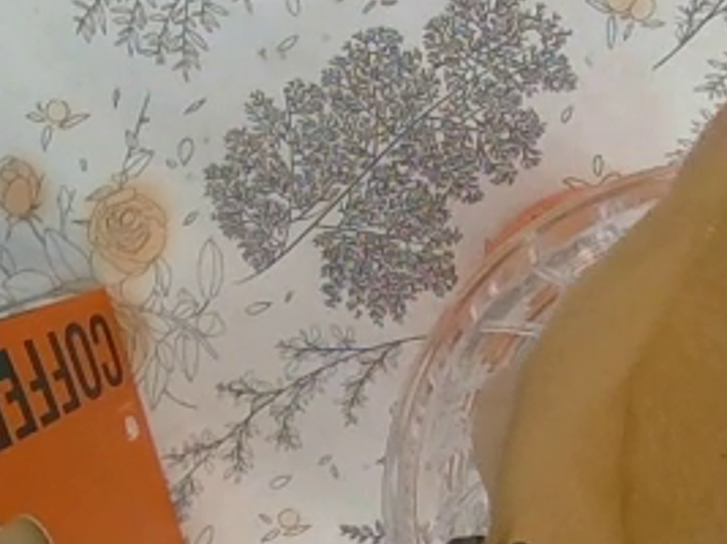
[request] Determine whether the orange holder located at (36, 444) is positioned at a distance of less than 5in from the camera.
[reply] no
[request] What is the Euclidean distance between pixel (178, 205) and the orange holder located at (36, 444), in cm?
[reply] ~10.5cm
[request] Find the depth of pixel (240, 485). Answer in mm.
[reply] ~383mm
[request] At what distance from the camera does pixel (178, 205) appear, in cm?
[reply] ~37.7cm
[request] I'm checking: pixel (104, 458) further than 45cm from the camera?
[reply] no
